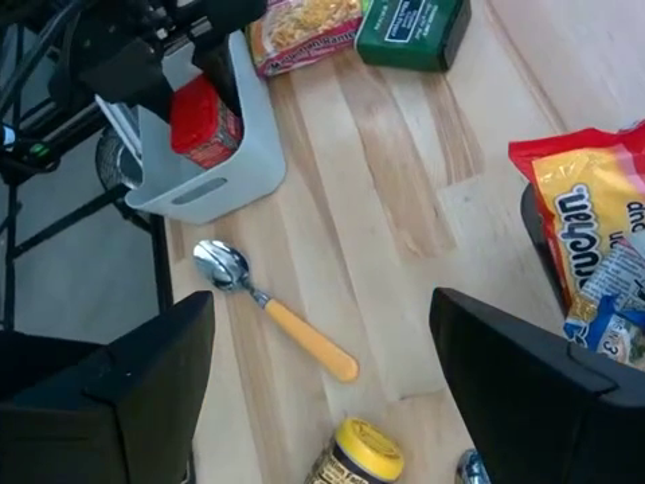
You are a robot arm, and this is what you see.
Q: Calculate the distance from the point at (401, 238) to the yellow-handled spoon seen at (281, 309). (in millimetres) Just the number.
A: 117
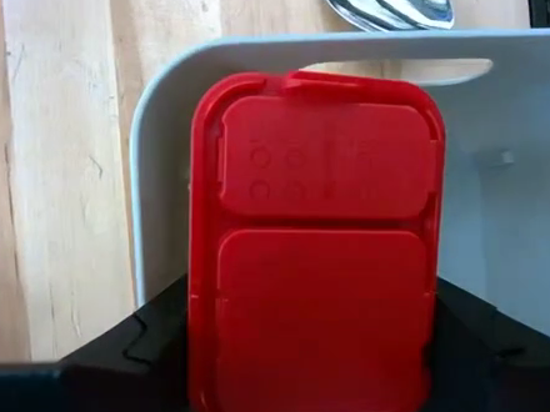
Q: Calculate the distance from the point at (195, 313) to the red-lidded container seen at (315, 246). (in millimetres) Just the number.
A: 24
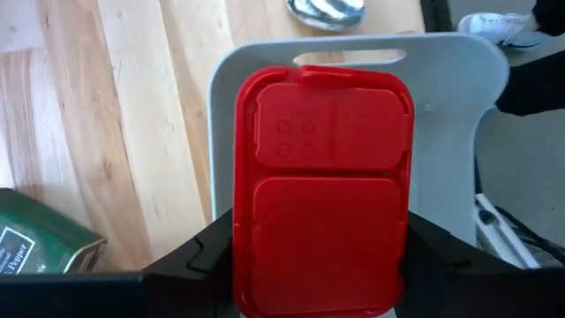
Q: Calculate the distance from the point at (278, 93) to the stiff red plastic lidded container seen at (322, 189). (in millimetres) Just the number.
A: 26
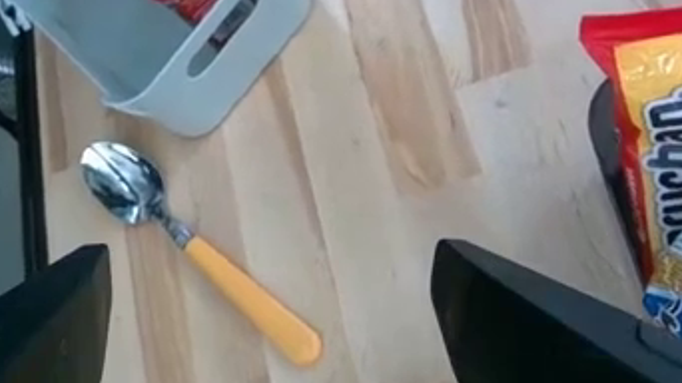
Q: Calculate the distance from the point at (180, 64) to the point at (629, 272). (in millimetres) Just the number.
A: 231
